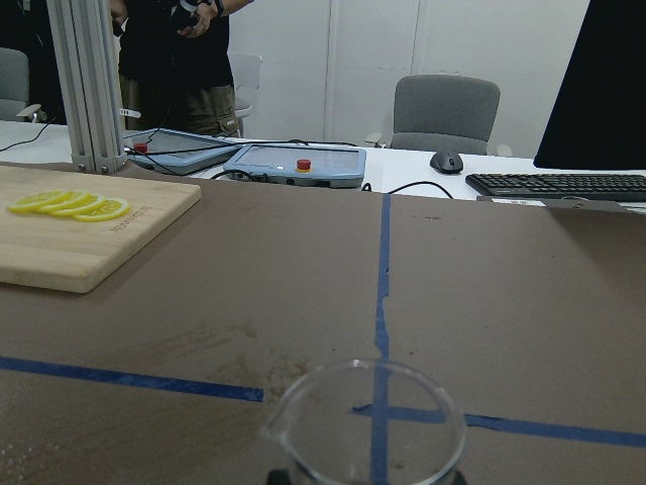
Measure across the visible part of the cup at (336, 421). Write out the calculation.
Actual size ≈ 11.4 cm
Edge pixels: (266, 421), (463, 421)
Size in pixels = 463 − 266 = 197 px
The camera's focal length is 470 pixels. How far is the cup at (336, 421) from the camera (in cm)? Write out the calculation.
Distance from the camera = focal length × actual size ÷ size in pixels = 470 × 11.4 ÷ 197 = 27.2 cm
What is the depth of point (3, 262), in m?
0.383
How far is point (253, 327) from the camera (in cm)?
34.7
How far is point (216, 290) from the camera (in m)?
0.392
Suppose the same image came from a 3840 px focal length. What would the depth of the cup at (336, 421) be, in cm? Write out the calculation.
Distance from the camera = focal length × actual size ÷ size in pixels = 3840 × 11.4 ÷ 197 = 222.2 cm
